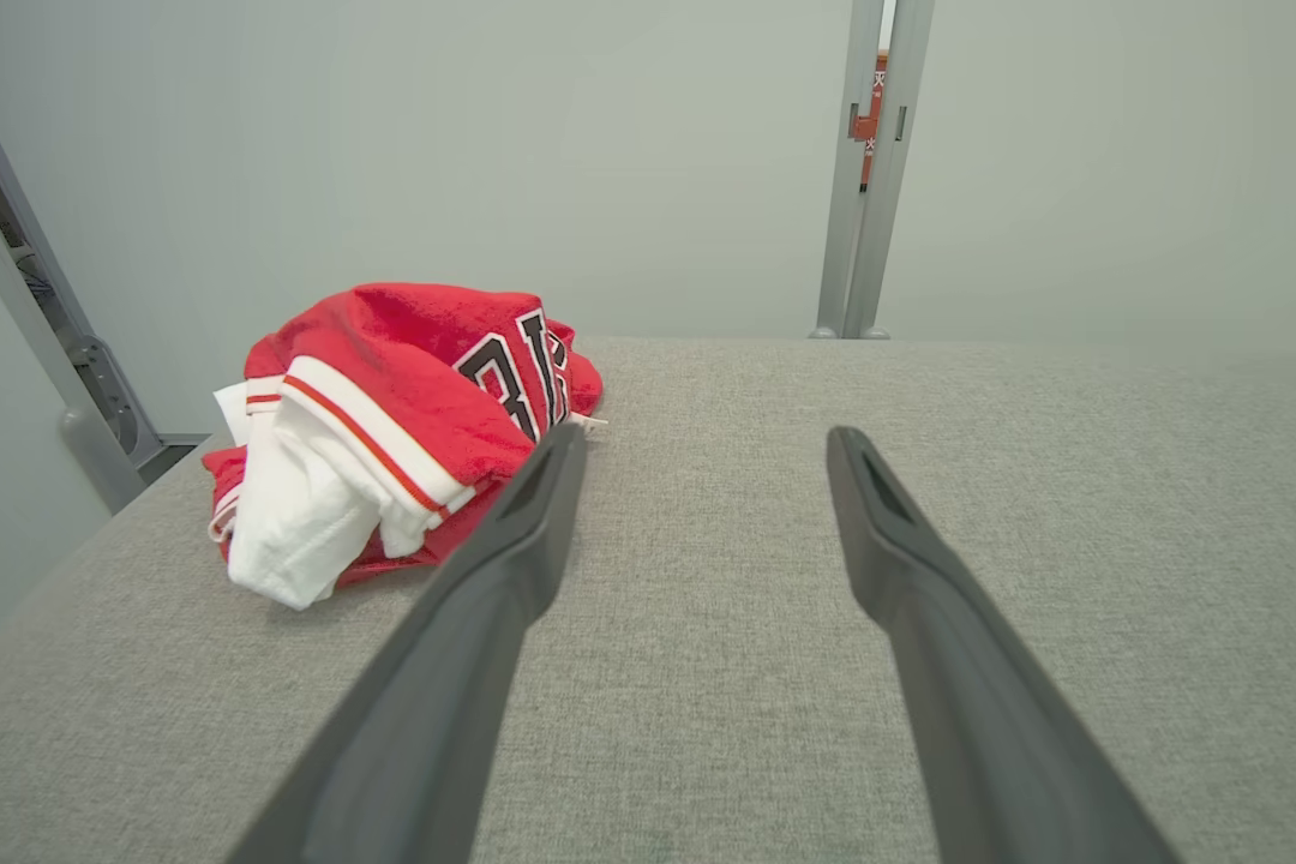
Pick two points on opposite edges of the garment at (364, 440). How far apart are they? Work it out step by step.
Actual size ≈ 16.4 cm
Opposite edges: (212, 538), (553, 321)
Size in pixels = √((553 - 212)² + (538 - 321)²) = 404 px
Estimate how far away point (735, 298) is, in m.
0.737
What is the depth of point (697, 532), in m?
0.257
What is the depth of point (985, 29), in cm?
58.2
